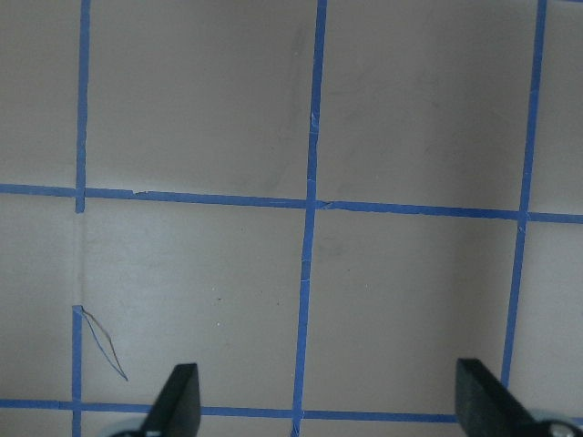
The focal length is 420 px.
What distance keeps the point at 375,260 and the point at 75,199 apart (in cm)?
33.0

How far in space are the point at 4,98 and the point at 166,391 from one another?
1.449 feet

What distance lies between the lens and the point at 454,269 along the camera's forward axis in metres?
0.472

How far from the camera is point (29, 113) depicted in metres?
0.435

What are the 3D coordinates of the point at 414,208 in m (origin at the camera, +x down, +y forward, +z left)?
(-0.008, 0.463, -0.130)

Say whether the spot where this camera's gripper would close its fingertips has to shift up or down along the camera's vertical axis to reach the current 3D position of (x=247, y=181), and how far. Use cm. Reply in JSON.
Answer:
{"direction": "up", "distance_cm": 9.7}

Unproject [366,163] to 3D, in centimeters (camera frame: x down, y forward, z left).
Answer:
(-5.7, 45.6, -7.5)

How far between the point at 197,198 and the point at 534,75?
38.8cm

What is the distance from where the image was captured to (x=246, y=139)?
0.448 metres

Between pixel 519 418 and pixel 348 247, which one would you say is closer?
pixel 519 418

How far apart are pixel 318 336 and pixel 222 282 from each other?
0.402ft

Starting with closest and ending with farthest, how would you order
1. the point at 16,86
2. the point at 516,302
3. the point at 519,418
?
the point at 519,418 → the point at 16,86 → the point at 516,302

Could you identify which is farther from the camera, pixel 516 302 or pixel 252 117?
pixel 516 302

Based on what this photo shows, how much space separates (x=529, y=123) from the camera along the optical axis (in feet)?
1.509

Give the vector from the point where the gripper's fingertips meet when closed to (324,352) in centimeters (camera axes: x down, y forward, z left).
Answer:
(9.4, 31.4, -2.0)

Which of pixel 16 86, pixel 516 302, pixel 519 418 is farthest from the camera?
pixel 516 302

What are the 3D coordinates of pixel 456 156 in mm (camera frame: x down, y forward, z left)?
(-65, 460, -175)

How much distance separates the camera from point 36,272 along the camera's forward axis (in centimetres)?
45.0

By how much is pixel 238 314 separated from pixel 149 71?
275 millimetres

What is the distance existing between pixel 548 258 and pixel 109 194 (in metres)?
0.490

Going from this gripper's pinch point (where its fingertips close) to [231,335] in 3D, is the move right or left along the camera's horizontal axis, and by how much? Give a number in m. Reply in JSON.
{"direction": "left", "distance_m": 0.083}

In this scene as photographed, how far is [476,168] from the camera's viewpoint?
1.516 ft

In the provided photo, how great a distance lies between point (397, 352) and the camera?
0.477m

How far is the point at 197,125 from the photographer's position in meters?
0.444

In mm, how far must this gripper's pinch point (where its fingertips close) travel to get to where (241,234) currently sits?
308

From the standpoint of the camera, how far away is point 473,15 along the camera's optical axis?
44.6 cm

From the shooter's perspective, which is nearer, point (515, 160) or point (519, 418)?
point (519, 418)
